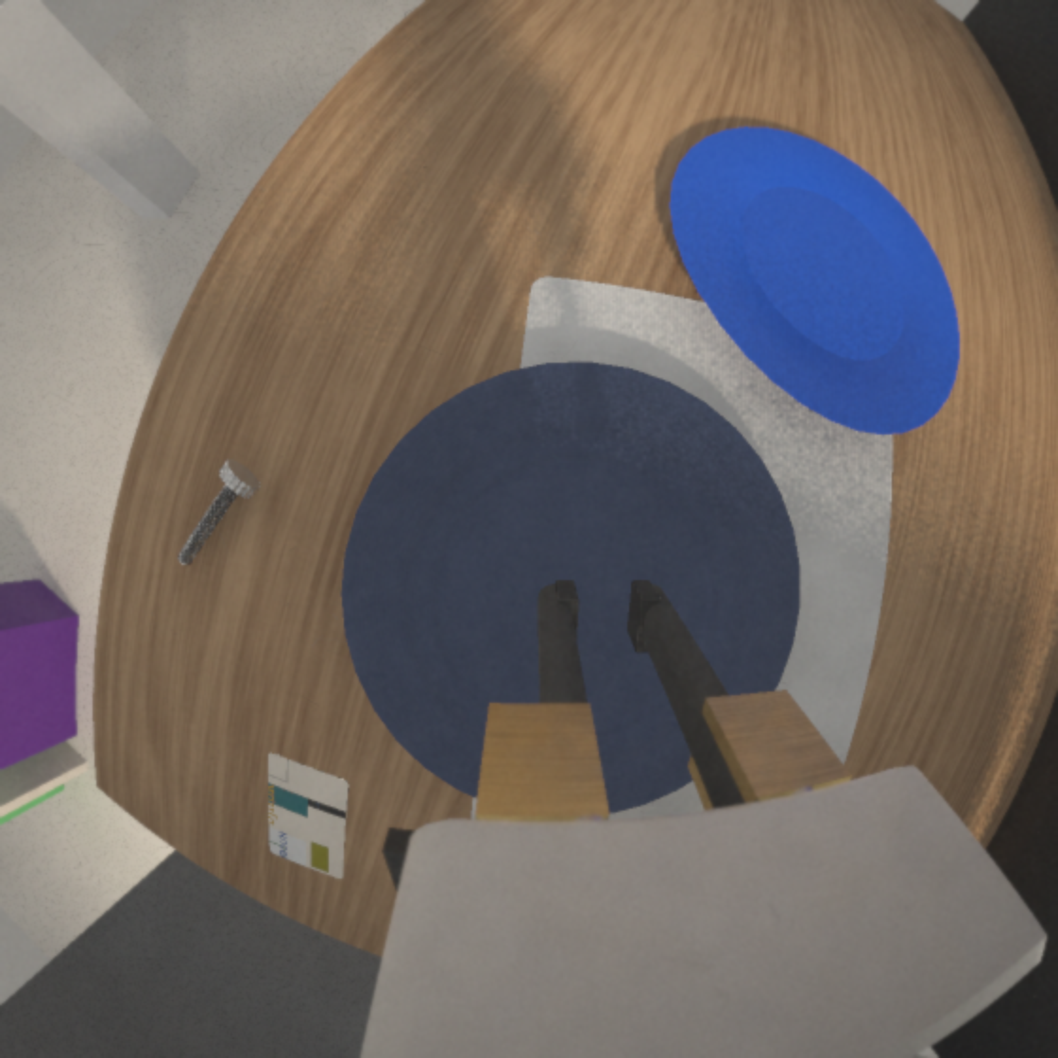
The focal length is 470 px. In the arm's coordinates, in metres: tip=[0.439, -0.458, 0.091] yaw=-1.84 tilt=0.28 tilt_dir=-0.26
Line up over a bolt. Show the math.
Bolt: pixel (235, 484)
Where the gripper would land: (582, 585)
Gap right in the picture ≈ -0.178 m
Gap up in the picture ≈ 0.047 m
Picture right, in the arm's axes = (cos(yaw), sin(yaw)) = (cos(-1.84), sin(-1.84)) = (-0.266, -0.964)
Picture up, in the arm's axes = (-sin(yaw), cos(yaw)) = (0.964, -0.266)
Move = gap right * picture right + gap up * picture up = -0.178 * (-0.266, -0.964) + 0.047 * (0.964, -0.266) = (0.093, 0.159) m
Target = tip + move = (0.439, -0.458) + (0.093, 0.159) = (0.532, -0.299) m
Length of the move = sqrt(0.093^2 + 0.159^2) = 0.184 m
Lined up before moving (within 0.02 m)? 0.184 >= 0.02, so no
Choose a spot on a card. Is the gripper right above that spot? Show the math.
Card: pixel (307, 815)
Where the gripper would land: (582, 585)
Gap right in the picture ≈ -0.161 m
Gap up in the picture ≈ -0.151 m
Picture right, in the arm's axes = (cos(yaw), sin(yaw)) = (cos(-1.84), sin(-1.84)) = (-0.266, -0.964)
Picture up, in the arm's axes = (-sin(yaw), cos(yaw)) = (0.964, -0.266)
Move = gap right * picture right + gap up * picture up = -0.161 * (-0.266, -0.964) + (-0.151) * (0.964, -0.266) = (-0.103, 0.195) m
Target = tip + move = (0.439, -0.458) + (-0.103, 0.195) = (0.336, -0.263) m
Length of the move = sqrt((-0.103)^2 + 0.195^2) = 0.221 m
Lined up (within 0.02 m)? 0.221 >= 0.02, so no
